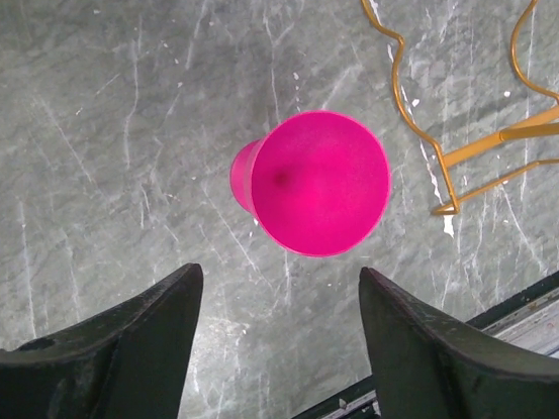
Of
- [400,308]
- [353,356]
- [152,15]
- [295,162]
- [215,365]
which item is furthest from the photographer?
[353,356]

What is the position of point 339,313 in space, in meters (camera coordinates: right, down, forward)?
(0.063, 0.110, 0.414)

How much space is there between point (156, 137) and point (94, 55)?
85 millimetres

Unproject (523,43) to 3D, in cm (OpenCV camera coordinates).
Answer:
(26.5, -18.1, 43.1)

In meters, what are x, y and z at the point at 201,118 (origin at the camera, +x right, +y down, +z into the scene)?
(-0.071, -0.083, 0.366)

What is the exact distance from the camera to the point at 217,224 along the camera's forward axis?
0.378 m

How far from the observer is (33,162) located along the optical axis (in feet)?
1.115

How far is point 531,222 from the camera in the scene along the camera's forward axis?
1.492ft

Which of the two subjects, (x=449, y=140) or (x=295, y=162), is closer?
(x=295, y=162)

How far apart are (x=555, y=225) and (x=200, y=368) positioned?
436 millimetres

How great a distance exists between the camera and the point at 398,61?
38.6 centimetres

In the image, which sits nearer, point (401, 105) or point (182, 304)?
point (182, 304)

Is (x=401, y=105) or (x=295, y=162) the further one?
(x=401, y=105)

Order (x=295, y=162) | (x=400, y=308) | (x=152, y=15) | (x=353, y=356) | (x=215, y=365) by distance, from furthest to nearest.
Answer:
(x=353, y=356) → (x=215, y=365) → (x=152, y=15) → (x=295, y=162) → (x=400, y=308)

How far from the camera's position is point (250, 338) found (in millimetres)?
396

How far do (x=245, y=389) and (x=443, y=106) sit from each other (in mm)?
360

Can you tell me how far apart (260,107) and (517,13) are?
0.986ft

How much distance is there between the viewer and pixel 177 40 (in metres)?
0.356

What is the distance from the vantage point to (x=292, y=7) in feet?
1.230

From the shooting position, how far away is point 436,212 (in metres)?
0.416

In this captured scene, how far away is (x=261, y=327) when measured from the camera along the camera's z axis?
397mm

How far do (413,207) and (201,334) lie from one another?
255mm

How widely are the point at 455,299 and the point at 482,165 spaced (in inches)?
6.04
